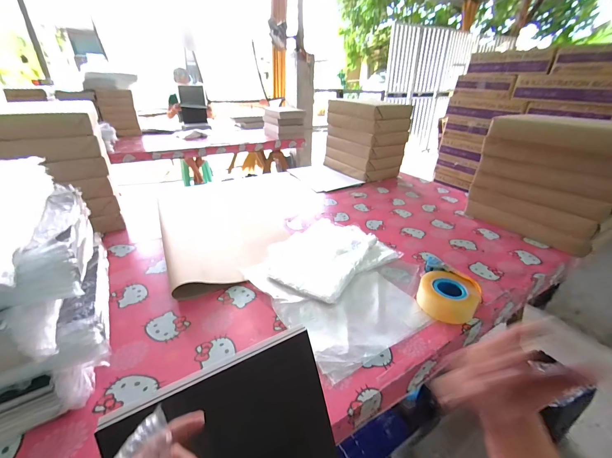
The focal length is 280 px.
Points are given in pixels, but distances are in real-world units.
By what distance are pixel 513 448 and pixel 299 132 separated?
2.374 metres

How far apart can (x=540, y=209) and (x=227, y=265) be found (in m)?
1.036

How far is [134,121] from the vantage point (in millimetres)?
2385

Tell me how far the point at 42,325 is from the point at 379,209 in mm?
1041

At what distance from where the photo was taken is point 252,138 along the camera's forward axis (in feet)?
8.366

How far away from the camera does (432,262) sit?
72.0cm

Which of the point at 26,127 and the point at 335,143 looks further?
the point at 335,143

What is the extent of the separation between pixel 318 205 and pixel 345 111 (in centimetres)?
54.6

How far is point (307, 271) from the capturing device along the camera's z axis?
0.739m

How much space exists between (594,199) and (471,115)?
1210 millimetres

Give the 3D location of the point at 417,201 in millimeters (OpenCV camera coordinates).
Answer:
(483, -121, 1220)

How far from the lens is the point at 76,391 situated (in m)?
0.442

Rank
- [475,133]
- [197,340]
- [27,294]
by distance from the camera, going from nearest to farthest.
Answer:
[27,294], [197,340], [475,133]

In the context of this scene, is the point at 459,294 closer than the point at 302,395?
No

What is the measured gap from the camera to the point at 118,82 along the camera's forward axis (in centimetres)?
227.6

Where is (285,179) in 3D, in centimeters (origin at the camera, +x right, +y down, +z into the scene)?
(-10.4, -25.9, 146.7)

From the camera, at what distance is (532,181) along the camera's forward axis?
959 mm

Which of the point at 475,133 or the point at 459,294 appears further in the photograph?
the point at 475,133

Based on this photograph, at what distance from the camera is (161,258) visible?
2.675 ft

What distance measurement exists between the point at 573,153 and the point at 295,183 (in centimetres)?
101.2

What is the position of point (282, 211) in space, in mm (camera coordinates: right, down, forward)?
(-99, -71, 1175)

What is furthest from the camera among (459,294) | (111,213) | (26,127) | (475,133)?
(475,133)

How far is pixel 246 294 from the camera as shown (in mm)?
692
